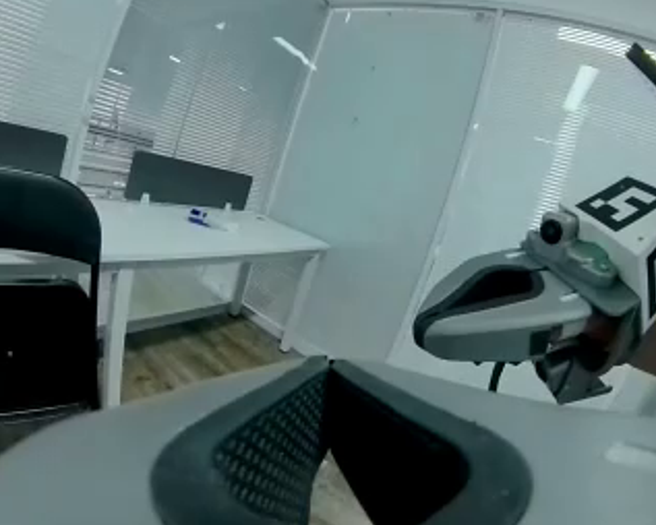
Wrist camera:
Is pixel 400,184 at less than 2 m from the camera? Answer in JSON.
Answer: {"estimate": true}
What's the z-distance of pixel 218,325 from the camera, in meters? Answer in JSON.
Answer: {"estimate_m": 2.02}
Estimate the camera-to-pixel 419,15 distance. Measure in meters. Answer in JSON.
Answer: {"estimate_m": 1.46}
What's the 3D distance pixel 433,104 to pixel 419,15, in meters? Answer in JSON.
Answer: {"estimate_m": 0.61}
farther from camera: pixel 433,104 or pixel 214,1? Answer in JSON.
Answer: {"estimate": "pixel 433,104"}
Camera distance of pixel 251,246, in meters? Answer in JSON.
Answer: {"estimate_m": 1.34}
